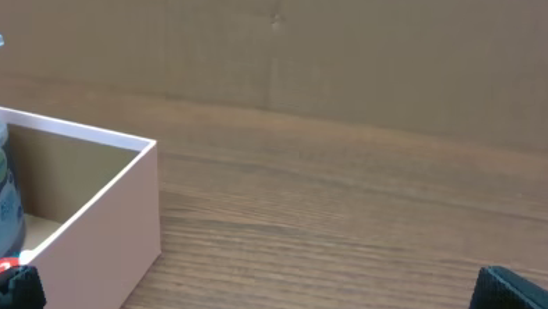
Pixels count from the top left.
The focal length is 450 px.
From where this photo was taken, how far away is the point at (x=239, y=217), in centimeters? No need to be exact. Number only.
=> 42
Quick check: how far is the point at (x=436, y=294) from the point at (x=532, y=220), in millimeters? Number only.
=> 168
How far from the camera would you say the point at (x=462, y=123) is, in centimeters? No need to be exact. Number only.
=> 60
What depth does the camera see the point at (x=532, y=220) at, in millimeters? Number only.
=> 460
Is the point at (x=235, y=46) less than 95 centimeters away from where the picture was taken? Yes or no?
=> yes
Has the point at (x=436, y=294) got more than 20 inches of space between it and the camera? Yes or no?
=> no
